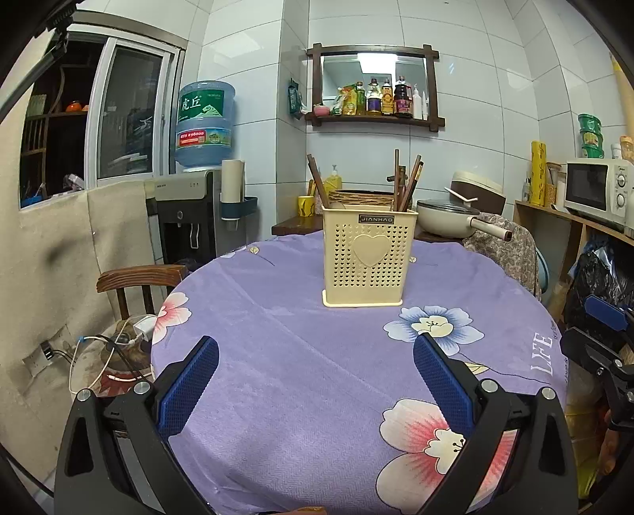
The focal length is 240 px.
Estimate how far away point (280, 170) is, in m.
1.04
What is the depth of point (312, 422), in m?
0.18
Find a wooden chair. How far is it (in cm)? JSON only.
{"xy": [138, 277], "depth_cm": 47.6}
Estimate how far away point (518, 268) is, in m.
0.75
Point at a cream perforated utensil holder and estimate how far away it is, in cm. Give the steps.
Pixel: (368, 257)
Endpoints: (324, 255), (410, 256)
Size in the image = sqrt((410 - 324)^2 + (256 - 255)^2) = 86 px
Physical size ≈ 13.3 cm
Distance from the camera = focal length * physical size / size in the image = 240 * 13.3 / 86 = 37.1 cm
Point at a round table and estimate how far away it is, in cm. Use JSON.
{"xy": [276, 356], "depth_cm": 27.0}
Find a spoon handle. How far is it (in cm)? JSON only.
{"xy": [317, 181], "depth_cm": 37.5}
